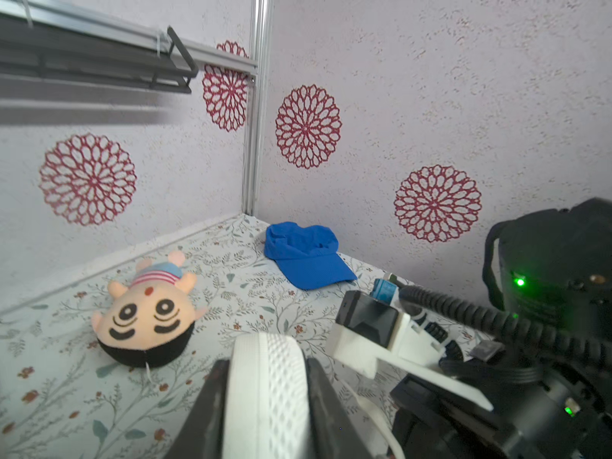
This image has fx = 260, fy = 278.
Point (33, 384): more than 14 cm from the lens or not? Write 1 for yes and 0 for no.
1
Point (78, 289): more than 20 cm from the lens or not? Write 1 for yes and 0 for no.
1
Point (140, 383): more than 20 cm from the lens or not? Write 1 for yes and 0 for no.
1
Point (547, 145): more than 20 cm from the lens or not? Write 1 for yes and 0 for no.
1
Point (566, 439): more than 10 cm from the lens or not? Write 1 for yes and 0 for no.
1
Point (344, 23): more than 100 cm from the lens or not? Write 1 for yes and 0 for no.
0
